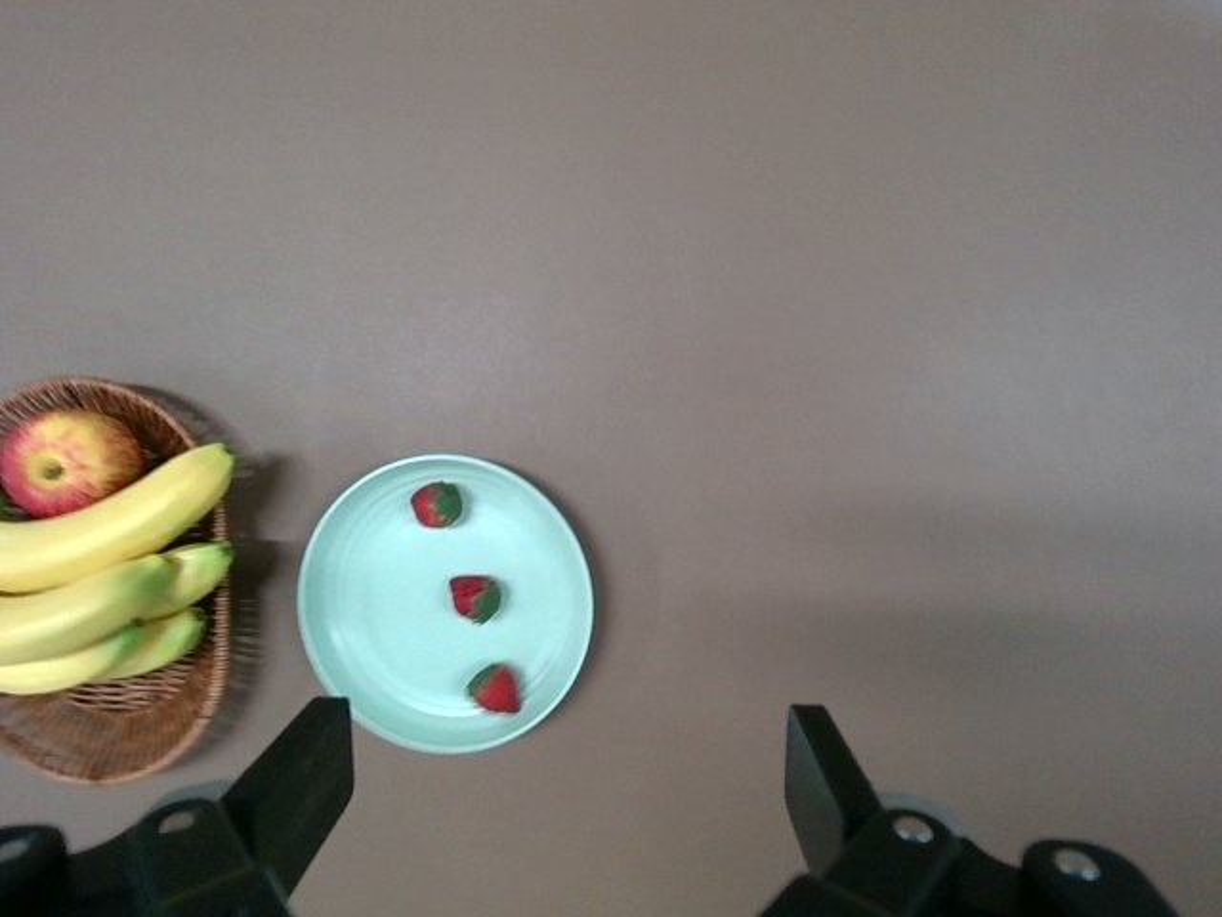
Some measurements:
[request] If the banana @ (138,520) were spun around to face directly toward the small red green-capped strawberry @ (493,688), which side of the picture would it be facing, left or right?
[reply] Right.
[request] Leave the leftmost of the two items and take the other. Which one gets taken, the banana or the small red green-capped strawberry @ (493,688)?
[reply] The small red green-capped strawberry.
